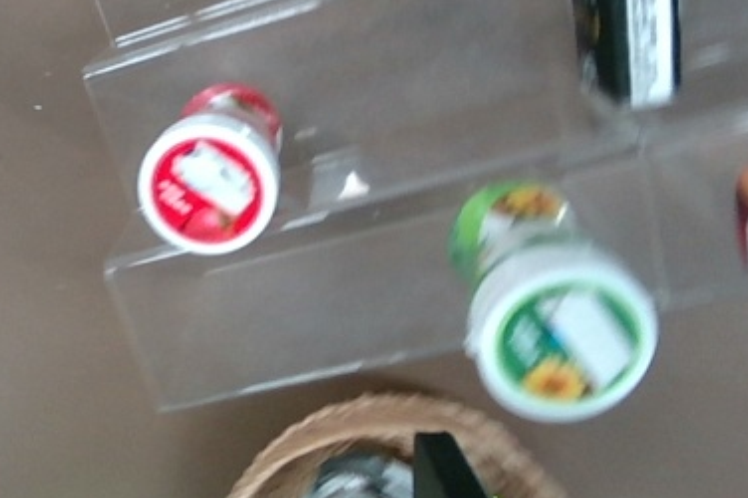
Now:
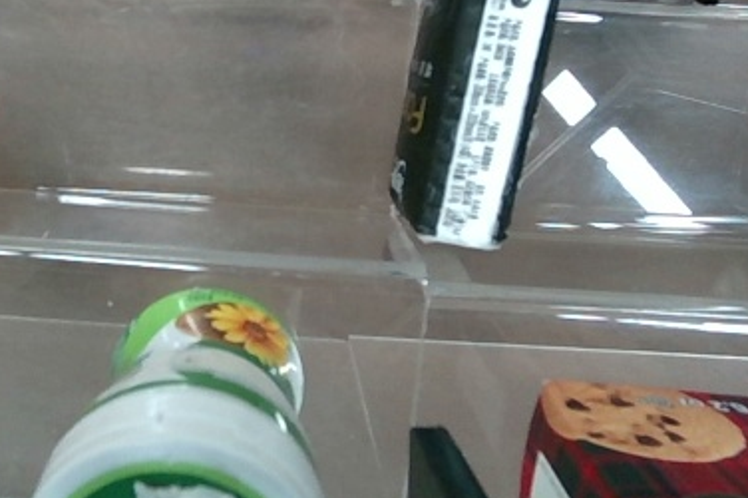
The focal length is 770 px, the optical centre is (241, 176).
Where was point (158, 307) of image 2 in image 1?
[468, 209]
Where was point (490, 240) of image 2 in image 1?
[671, 92]
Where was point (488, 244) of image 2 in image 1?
[670, 95]
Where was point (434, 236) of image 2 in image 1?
[631, 101]
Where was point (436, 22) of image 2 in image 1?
out of view
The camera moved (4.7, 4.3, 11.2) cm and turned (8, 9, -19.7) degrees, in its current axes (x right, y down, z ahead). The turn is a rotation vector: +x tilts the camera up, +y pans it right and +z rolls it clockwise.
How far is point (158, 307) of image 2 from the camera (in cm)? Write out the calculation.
Same point in image 1: (468, 209)
Lens distortion: small
With the camera's turn undone = (468, 209) rotated by (-8, -9, 19.7) degrees = (305, 367)
Shift in x = 305 - 158 = 147 px
Pixels from centre = 305 - 241 = 64 px
Depth = (focal length * move right - pixels from centre * move ahead) / shift = (770 * 4.7 - 64 * 11.2) / 147 = (3619 - 716.8) / 147 = 2902.2 / 147 = 19.7 cm
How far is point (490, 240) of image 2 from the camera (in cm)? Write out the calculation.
Same point in image 1: (671, 92)
Lens distortion: small
With the camera's turn undone = (671, 92) rotated by (-8, -9, 19.7) degrees = (513, 321)
Shift in y = 321 - 240 = 81 px
Pixels from centre = 321 - 176 = 145 px
Depth = (focal length * move down - pixels from centre * move ahead) / shift = (770 * 4.3 - 145 * 11.2) / 81 = (3311 - 1624) / 81 = 1687 / 81 = 20.8 cm
